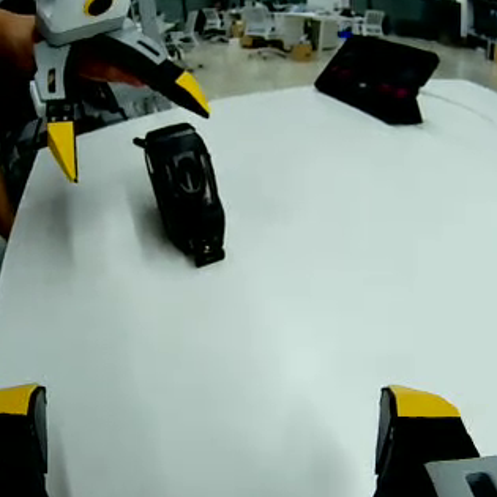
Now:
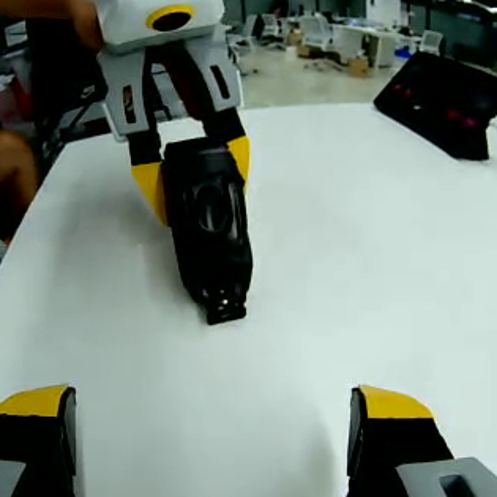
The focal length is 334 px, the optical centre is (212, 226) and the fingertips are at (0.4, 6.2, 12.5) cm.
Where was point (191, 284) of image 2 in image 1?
[178, 240]
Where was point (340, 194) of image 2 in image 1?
[289, 164]
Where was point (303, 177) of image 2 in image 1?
[257, 154]
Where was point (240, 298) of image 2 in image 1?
[218, 244]
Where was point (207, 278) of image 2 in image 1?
[191, 232]
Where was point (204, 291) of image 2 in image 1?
[190, 242]
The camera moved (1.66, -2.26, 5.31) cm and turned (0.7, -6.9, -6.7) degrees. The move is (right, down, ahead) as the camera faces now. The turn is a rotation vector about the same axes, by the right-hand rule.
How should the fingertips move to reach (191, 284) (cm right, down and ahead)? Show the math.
In image 1: (178, 240)
Lens distortion: small
Corrected for the turn = (178, 240) rotated by (-0.7, 6.9, 6.7) degrees = (217, 242)
Parallax in y = 242 − 284 = -42 px
Pixels from centre = 242 − 226 = 16 px
Depth = (focal length × move down − pixels from centre × move ahead) / parallax = (334 × (-2.26) − 16 × 5.31) / (-42) = (-754.84 − 84.96) / (-42) = -839.8 / (-42) = 20.0 cm
Right of the camera = (x − centre x) × depth / focal length = (191 − 212) × 20.0 / 334 = -1.3 cm
Down from the camera = (y − centre y) × depth / focal length = (284 − 226) × 20.0 / 334 = 3.5 cm
Offset = (right, down, depth) − fingertips = (-1.3, 3.5, 20.0) − (0.4, 6.2, 12.5) = (-1.7, -2.7, 7.5) cm
Would closing now pinch that exact spot? no
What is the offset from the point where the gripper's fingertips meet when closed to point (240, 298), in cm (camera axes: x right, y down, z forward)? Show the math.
In image 1: (218, 244)
Lens distortion: small
Corrected for the turn = (218, 244) rotated by (-0.7, 6.9, 6.7) degrees = (256, 251)
Parallax in y = 251 − 298 = -47 px
Pixels from centre = 251 − 226 = 25 px
Depth = (focal length × move down − pixels from centre × move ahead) / parallax = (334 × (-2.26) − 25 × 5.31) / (-47) = (-754.84 − 132.75) / (-47) = -887.59 / (-47) = 18.9 cm
Right of the camera = (x − centre x) × depth / focal length = (240 − 212) × 18.9 / 334 = 1.6 cm
Down from the camera = (y − centre y) × depth / focal length = (298 − 226) × 18.9 / 334 = 4.1 cm
Offset = (right, down, depth) − fingertips = (1.6, 4.1, 18.9) − (0.4, 6.2, 12.5) = (1.2, -2.1, 6.4) cm
Would closing now pinch that exact spot? no
